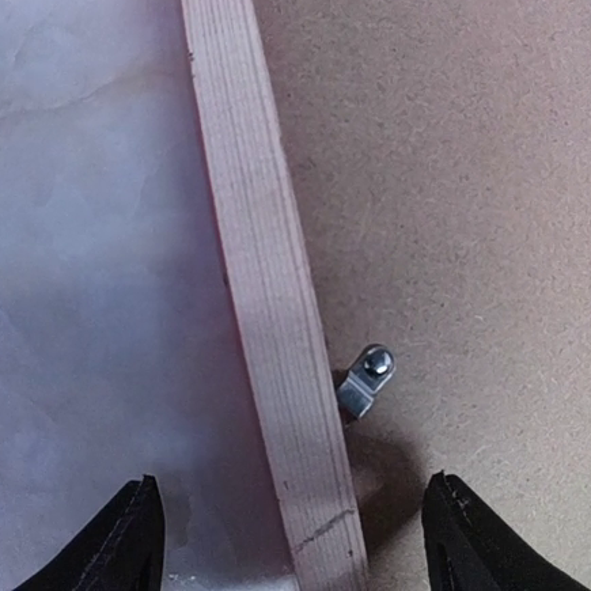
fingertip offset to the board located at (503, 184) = 52 mm to the right; 57 mm up; 44 mm forward
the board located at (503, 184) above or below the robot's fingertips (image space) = above
